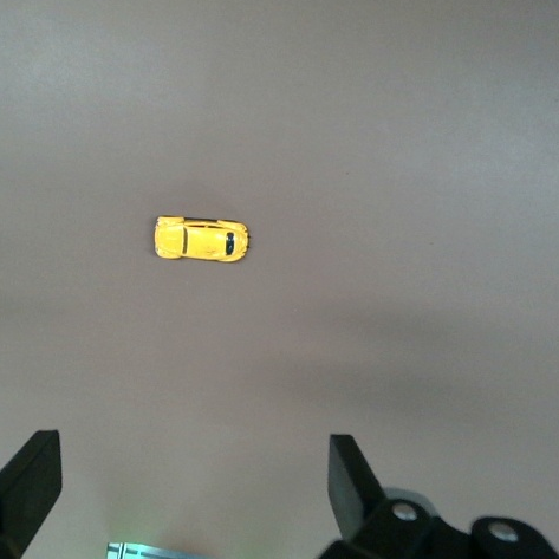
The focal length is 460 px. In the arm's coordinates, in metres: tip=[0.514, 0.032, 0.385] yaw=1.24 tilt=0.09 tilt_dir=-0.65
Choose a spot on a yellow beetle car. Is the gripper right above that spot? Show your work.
Yellow beetle car: pixel (221, 240)
Where the gripper would land: (225, 262)
Error right in the image ≈ -0.004 m
Error up in the image ≈ 0.029 m
Image right, in the arm's axes = (cos(yaw), sin(yaw)) = (cos(1.24), sin(1.24)) = (0.325, 0.946)
Image up, in the arm's axes = (-sin(yaw), cos(yaw)) = (-0.946, 0.325)
Move = error right × image right + error up × image up = -0.004 × (0.325, 0.946) + 0.029 × (-0.946, 0.325) = (-0.029, 0.006) m
Target = tip + move = (0.514, 0.032) + (-0.029, 0.006) = (0.485, 0.038) m
Length of the move = √((-0.029)² + 0.006²) = 0.030 m
Lined up (within 0.02 m)? 0.030 ≥ 0.02, so no
